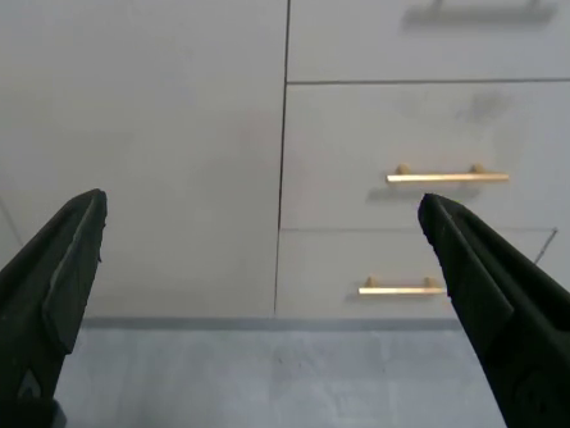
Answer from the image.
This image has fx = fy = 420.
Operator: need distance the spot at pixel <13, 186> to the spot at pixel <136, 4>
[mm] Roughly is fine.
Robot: 291 mm.
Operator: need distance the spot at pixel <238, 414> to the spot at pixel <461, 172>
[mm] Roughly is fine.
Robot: 504 mm.
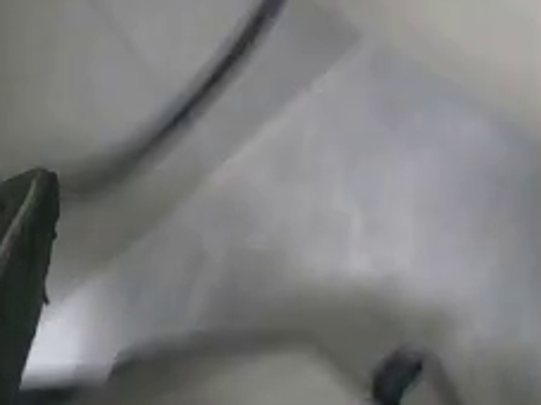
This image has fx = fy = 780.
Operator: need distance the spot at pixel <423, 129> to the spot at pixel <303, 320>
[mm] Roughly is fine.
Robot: 250 mm.
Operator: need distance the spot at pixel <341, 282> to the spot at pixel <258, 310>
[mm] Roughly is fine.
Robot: 105 mm.
